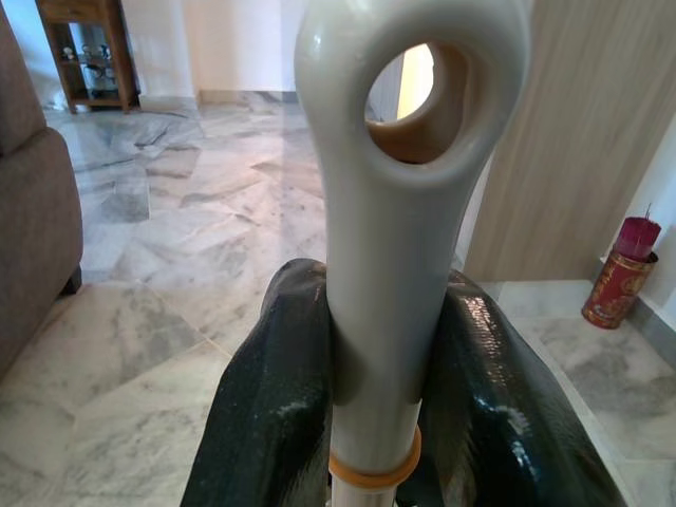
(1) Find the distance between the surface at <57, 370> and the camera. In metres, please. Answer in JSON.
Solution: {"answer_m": 0.936}
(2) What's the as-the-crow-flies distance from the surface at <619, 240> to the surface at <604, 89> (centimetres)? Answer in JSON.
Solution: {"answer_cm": 36.8}
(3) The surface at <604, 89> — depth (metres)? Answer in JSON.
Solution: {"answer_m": 1.009}
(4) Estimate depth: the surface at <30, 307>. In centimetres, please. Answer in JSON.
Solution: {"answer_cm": 87.7}
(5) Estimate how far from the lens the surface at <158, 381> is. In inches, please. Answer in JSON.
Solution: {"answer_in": 36.7}
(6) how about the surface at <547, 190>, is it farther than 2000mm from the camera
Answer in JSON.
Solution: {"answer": false}
